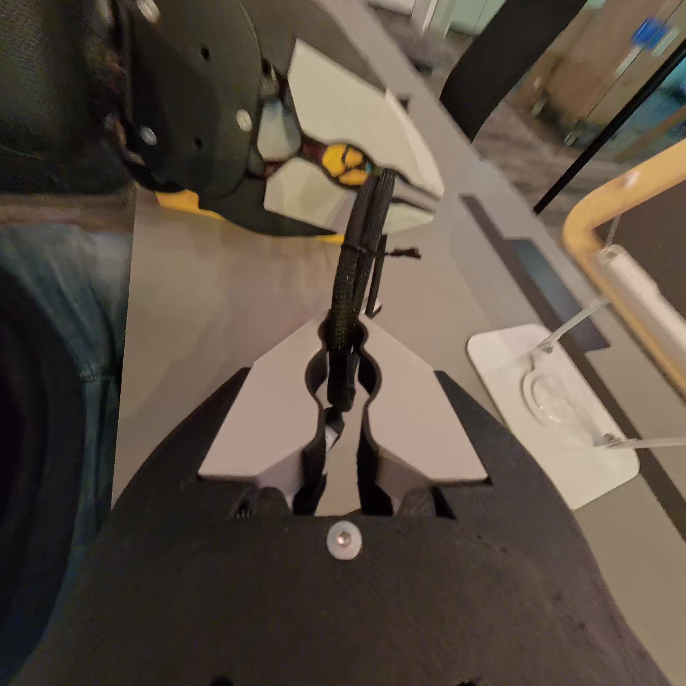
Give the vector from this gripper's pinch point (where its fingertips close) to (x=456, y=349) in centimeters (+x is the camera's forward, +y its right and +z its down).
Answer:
(24.6, 15.7, 2.4)

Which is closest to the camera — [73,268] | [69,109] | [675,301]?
[69,109]

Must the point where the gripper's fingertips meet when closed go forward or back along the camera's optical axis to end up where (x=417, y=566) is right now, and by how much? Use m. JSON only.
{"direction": "back", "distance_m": 0.106}

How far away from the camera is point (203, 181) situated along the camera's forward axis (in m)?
0.14

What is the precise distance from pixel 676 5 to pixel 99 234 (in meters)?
4.07

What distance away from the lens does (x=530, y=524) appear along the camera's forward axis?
0.183ft

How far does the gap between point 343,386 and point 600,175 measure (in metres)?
3.99

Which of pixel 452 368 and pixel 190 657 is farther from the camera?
pixel 452 368

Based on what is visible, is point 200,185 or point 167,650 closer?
point 167,650

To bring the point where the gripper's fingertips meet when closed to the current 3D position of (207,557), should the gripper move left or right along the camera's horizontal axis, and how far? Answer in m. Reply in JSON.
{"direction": "left", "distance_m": 0.023}

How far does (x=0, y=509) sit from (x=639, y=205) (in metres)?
0.59

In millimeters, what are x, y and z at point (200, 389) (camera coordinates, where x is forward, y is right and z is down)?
(293, -145, 47)

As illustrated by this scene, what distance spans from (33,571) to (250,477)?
1.003 ft

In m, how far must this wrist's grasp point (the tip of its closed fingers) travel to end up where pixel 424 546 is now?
0.12

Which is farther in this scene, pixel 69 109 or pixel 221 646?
pixel 69 109

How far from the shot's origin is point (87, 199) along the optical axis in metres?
1.21

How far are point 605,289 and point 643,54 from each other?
3824mm

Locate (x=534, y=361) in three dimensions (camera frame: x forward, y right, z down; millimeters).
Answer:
(410, 273, 27)

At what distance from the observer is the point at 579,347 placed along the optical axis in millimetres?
461

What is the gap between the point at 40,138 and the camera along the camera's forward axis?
6.2 centimetres

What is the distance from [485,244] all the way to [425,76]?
11.684 ft

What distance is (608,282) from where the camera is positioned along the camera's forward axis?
26.6cm

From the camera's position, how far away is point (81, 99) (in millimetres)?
64

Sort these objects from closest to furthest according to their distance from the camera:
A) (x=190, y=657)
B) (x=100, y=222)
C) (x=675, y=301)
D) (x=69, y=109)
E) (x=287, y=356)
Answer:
(x=190, y=657)
(x=69, y=109)
(x=287, y=356)
(x=675, y=301)
(x=100, y=222)

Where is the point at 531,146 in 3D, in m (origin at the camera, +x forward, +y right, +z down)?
(2.713, 1.773, -1.850)

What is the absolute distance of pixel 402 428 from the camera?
75 mm

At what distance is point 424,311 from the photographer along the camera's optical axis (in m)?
0.42
